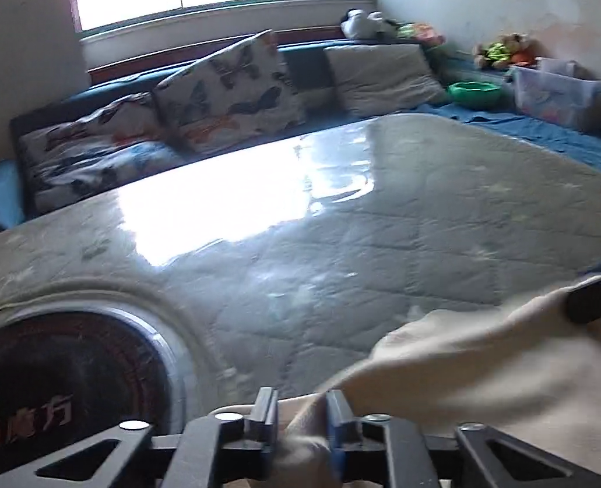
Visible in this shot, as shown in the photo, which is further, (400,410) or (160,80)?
(160,80)

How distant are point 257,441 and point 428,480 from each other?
5.0cm

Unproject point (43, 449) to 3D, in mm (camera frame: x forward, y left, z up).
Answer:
(172, 131, -100)

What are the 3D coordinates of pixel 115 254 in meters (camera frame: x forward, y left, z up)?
(0.343, 0.156, -0.006)

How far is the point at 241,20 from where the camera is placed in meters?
2.534

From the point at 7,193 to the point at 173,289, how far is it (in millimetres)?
1351

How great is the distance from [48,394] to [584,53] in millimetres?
2387

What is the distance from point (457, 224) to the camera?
32.3cm

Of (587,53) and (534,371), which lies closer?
(534,371)

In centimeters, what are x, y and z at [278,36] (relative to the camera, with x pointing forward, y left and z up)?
(246.5, 13.0, 128.9)

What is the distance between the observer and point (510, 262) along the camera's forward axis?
271 mm

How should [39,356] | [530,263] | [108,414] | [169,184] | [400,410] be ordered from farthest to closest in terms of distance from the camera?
[169,184]
[530,263]
[39,356]
[108,414]
[400,410]

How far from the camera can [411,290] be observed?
254 mm

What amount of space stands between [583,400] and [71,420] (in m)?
0.248

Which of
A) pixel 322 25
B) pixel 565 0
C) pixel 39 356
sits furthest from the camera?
pixel 322 25

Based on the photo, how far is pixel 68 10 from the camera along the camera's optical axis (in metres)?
1.566

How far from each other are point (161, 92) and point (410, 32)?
1.573 metres

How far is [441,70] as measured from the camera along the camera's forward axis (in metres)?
2.359

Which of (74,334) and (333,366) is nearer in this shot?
(333,366)

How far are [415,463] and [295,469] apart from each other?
0.060 meters

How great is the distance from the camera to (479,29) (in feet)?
7.290

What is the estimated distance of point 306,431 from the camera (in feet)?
0.459

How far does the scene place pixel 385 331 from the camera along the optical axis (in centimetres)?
22.5
